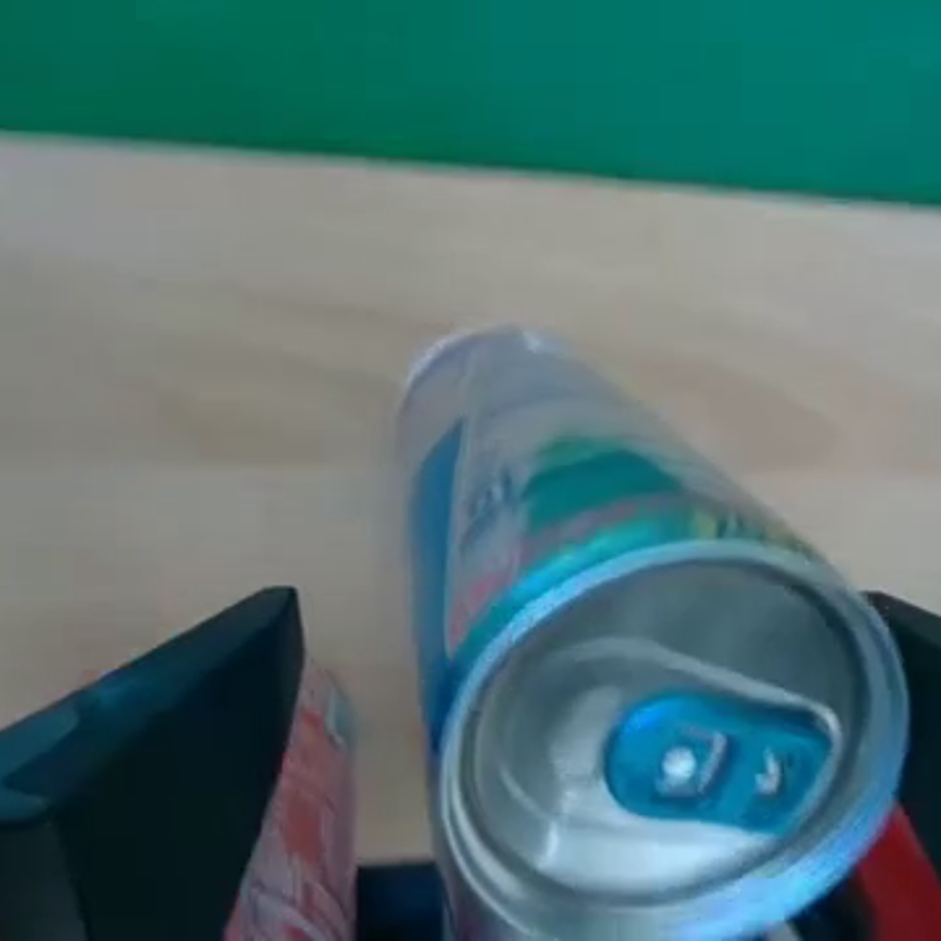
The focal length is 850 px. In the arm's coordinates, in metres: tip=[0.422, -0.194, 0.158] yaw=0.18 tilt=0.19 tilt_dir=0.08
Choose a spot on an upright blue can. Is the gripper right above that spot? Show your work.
Upright blue can: at (636, 665)
Going straight down, the gripper lands at: (577, 626)
Error right in the picture: about 0.000 m
Error up in the picture: about 0.009 m, ignoring height (the point only appears below the landing spot because of the viewpoint)
Picture right, in the arm's axes = (cos(yaw), sin(yaw)) = (cos(0.18), sin(0.18)) = (0.984, 0.179)
Picture up, in the arm's axes = (-sin(yaw), cos(yaw)) = (-0.179, 0.984)
Move = error right * picture right + error up * picture up = 0.000 * (0.984, 0.179) + 0.009 * (-0.179, 0.984) = (-0.002, 0.009) m
New position = tip + move = (0.422, -0.194) + (-0.002, 0.009) = (0.420, -0.185) m
Length of the move = sqrt((-0.002)^2 + 0.009^2) = 0.009 m
Lined up (within 0.02 m)? 0.009 < 0.02, so yes
